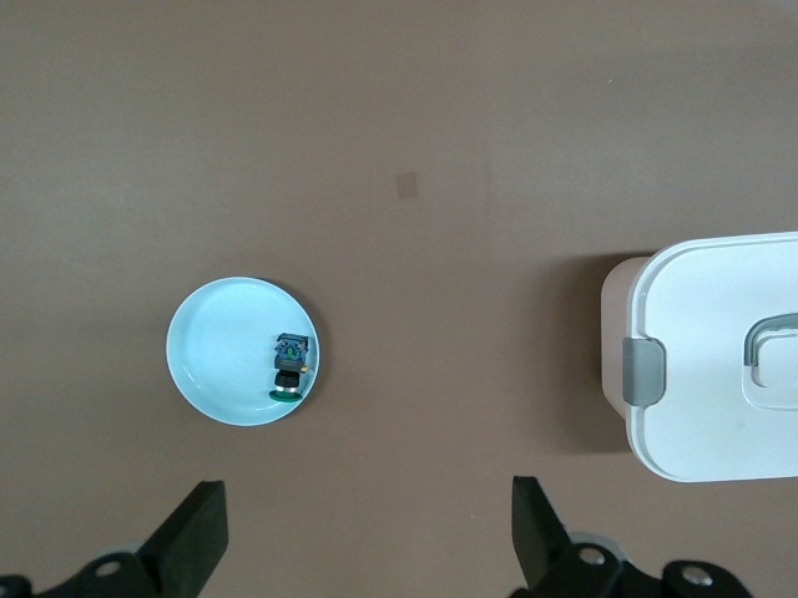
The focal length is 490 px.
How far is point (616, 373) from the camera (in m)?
0.503
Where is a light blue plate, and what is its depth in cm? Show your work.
Pixel: (226, 329)
Endpoints: (190, 403), (294, 299)
Apparent span = √((294 - 190)² + (403 - 299)²) = 147 px
True span ≈ 18.2 cm
Depth = focal length × true span / apparent span = 490 × 18.2 / 147 = 60.7 cm
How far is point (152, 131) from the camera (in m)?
0.564
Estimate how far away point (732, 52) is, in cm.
55.5
